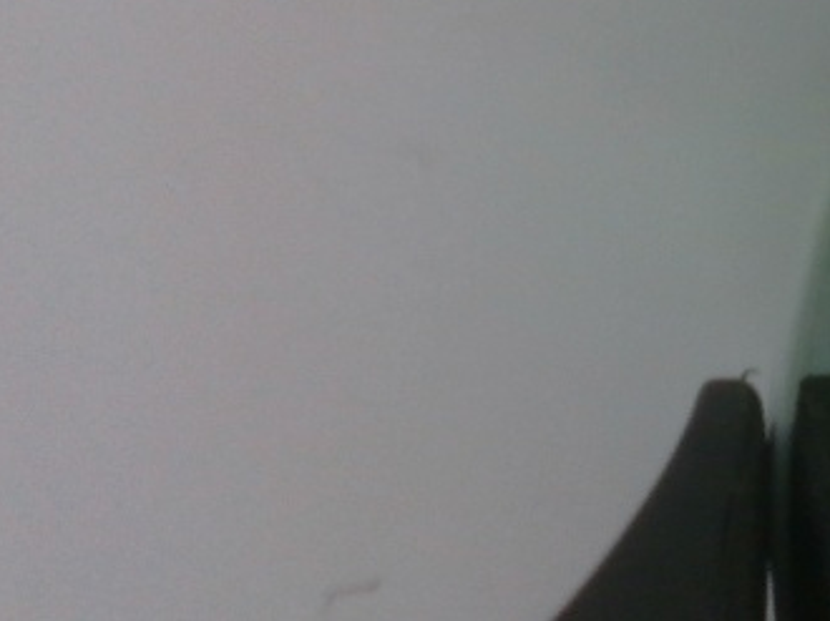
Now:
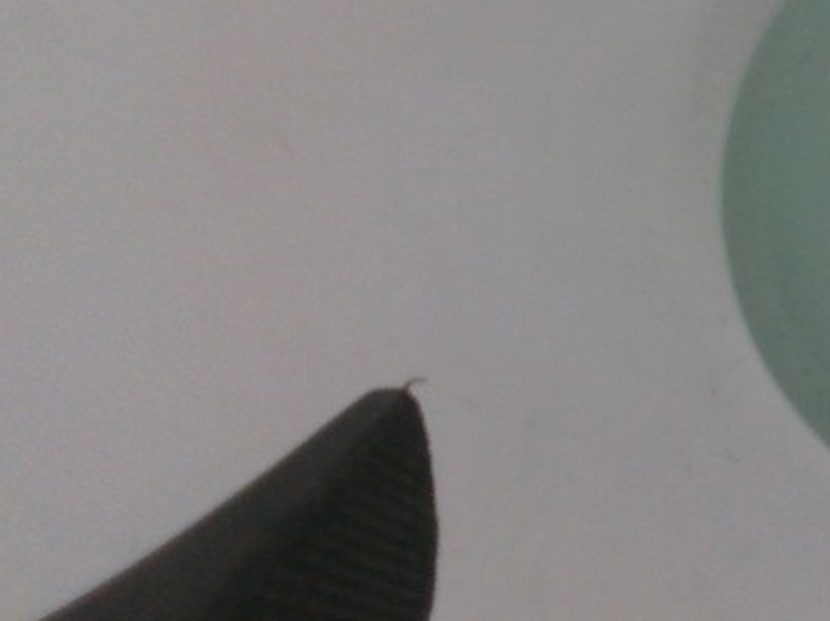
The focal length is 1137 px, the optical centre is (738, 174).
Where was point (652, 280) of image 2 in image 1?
out of view
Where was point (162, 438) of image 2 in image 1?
out of view
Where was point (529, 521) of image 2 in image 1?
out of view
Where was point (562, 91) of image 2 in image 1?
out of view
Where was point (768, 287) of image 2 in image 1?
out of view
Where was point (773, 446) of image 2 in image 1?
out of view
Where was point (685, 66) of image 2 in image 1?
out of view
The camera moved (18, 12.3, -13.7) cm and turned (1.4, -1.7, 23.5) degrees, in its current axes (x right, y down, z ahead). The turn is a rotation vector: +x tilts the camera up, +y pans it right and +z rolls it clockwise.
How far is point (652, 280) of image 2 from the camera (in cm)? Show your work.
In image 1: out of view, so can't triangulate
Depth by eye ~ 31.7 cm
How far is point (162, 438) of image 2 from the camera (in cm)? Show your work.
In image 1: out of view, so can't triangulate
Depth by eye ~ 30.3 cm
